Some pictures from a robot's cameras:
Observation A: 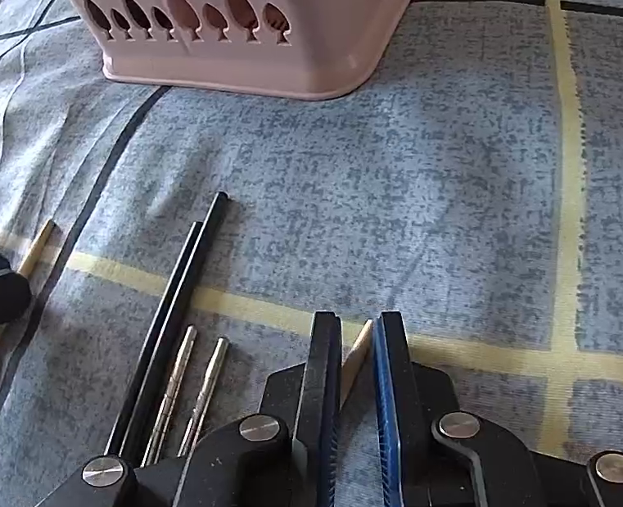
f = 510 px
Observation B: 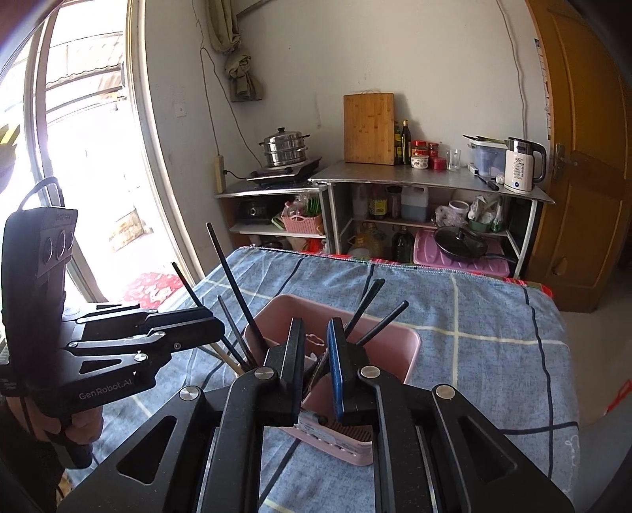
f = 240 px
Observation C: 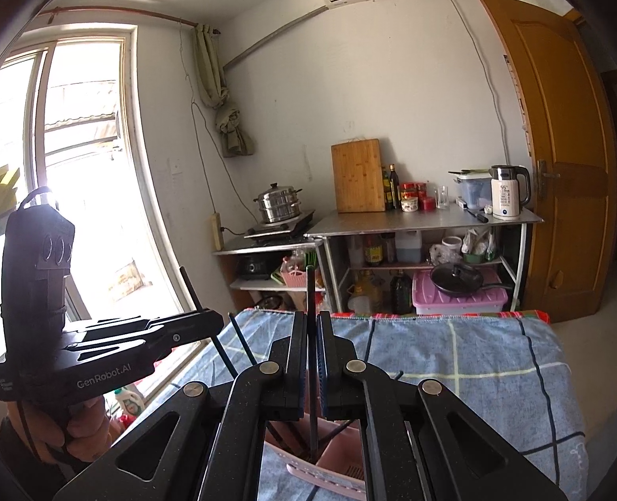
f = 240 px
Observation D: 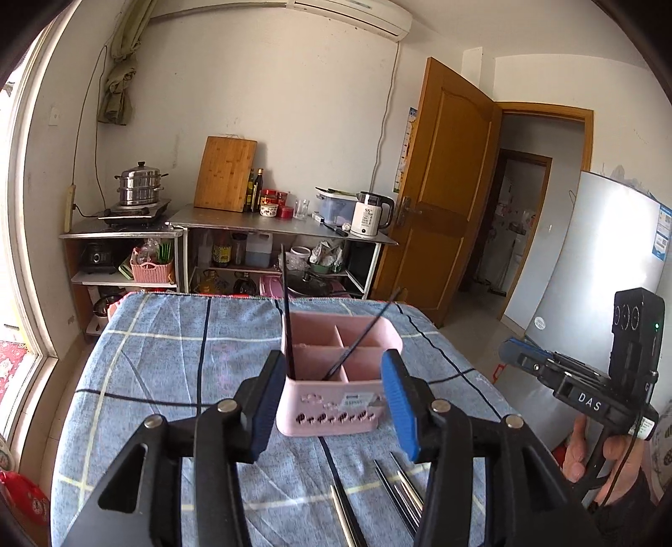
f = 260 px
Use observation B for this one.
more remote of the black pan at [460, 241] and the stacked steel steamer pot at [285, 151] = stacked steel steamer pot
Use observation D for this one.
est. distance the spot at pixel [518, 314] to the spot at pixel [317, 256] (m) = 2.395
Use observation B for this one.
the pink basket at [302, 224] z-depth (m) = 1.270
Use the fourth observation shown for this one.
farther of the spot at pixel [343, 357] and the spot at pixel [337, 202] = spot at pixel [337, 202]
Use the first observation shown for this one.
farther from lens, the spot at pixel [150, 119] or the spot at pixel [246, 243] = spot at pixel [150, 119]
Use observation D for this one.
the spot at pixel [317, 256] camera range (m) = 1.598
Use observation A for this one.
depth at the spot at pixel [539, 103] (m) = 0.152
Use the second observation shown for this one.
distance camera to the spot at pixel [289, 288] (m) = 0.474
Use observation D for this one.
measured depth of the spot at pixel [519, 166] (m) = 2.443
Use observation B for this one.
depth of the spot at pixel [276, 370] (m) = 0.078
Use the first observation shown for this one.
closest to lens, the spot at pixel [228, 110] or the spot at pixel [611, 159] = spot at pixel [611, 159]
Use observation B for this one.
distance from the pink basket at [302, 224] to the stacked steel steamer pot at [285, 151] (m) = 0.423
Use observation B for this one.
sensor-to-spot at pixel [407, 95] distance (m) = 1.059
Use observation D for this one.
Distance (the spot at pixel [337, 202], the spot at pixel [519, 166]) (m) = 2.862
